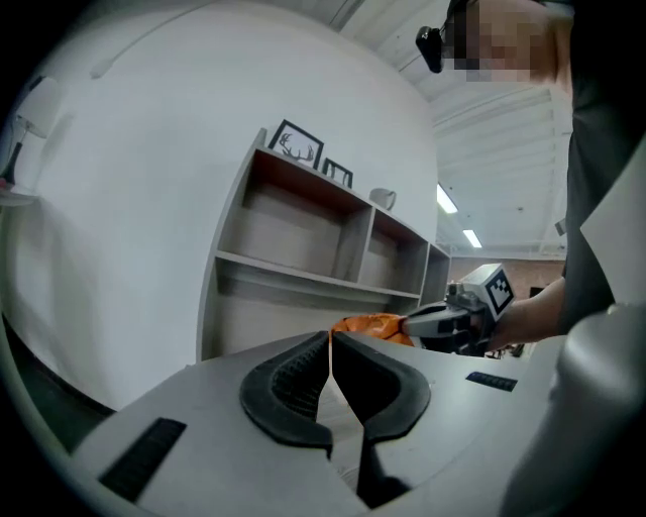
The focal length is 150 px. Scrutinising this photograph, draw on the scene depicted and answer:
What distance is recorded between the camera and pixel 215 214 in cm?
30.9

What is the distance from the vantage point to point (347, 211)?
0.45 m

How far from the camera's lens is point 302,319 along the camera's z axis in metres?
0.43

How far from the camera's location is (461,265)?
3730 mm

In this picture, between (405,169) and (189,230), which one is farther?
(405,169)

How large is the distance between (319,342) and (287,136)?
0.50 metres

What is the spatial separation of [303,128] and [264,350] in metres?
0.58

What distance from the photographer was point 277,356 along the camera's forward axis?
0.219 feet

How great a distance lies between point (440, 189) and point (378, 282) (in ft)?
6.41

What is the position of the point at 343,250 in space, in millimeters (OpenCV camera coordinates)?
(53, -23, 440)

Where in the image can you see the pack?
(368, 326)

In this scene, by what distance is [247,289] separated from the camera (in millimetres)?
361

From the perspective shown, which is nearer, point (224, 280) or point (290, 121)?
point (224, 280)

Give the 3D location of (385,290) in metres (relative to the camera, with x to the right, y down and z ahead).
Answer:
(0.165, 0.088, 0.402)

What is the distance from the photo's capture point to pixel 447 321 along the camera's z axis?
171mm

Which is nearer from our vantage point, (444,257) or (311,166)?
(311,166)

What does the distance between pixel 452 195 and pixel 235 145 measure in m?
3.19

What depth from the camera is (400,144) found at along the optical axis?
0.64 meters
